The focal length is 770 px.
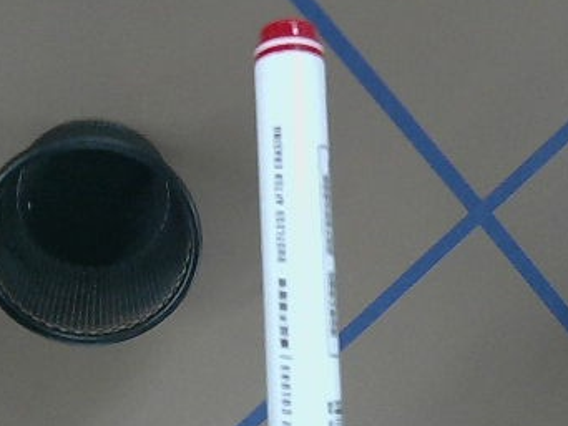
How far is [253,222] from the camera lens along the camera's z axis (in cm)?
43.6

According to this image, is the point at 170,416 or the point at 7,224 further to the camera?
the point at 170,416

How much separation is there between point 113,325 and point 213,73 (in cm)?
15.0

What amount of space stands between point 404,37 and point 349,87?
40 mm

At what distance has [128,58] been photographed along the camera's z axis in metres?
0.400

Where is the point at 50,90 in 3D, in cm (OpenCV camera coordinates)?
(-12.0, -6.3, 39.6)

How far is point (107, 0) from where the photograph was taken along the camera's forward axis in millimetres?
391

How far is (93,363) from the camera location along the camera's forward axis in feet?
1.432

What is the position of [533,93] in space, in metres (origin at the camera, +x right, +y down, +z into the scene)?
(0.144, -0.069, 0.454)

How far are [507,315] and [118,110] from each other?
269 mm

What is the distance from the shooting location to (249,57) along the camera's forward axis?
16.29 inches

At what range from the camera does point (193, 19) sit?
403 millimetres

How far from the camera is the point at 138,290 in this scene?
365 millimetres

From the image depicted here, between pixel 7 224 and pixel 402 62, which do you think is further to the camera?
pixel 402 62

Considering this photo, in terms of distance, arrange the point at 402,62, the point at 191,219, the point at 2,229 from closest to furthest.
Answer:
1. the point at 191,219
2. the point at 2,229
3. the point at 402,62

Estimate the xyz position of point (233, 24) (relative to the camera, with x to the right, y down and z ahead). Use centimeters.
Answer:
(-2.7, -9.9, 40.8)

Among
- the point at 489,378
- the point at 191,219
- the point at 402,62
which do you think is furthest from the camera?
the point at 489,378

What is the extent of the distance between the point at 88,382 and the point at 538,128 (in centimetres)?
30.1

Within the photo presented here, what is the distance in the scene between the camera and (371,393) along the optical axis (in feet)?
1.575

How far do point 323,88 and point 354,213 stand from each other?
28.5 centimetres

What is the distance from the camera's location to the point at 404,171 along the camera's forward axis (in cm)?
44.9

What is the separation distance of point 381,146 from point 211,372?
0.165 meters
